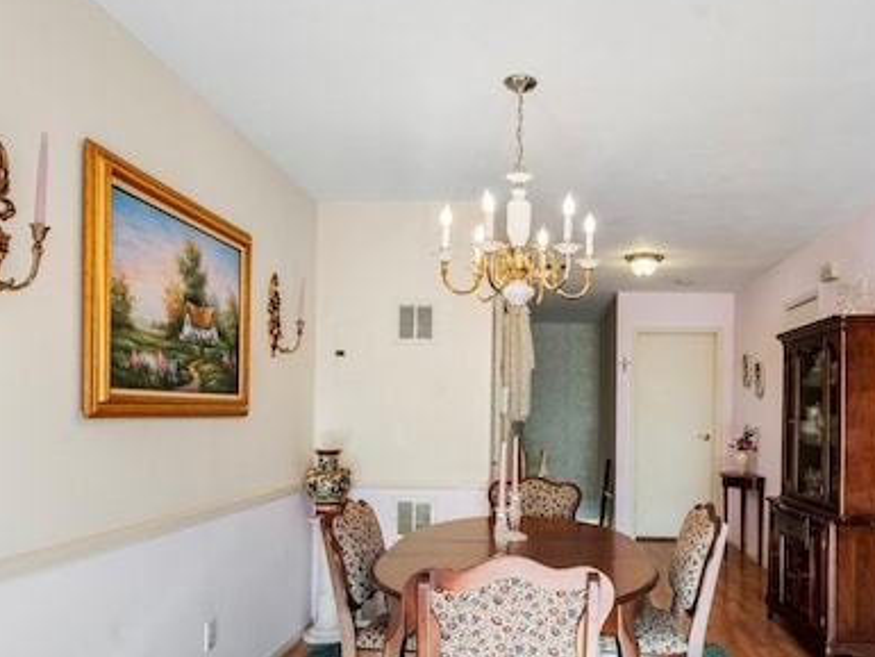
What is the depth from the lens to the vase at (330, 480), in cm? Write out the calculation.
Opposite edges: (327, 448), (327, 512)
Physical size across the view ≈ 34.0 cm
Apparent size = 512 − 448 = 64 px
Focal length ≈ 740 px
Depth = focal length × physical size ÷ apparent size = 740 × 34.0 ÷ 64 = 393.1 cm
